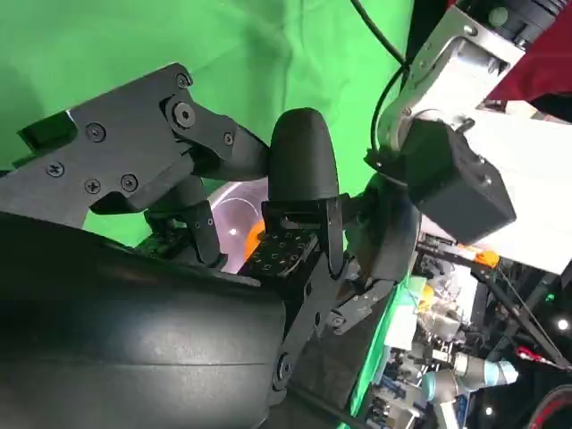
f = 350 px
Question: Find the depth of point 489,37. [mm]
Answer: Looks like 206 millimeters.

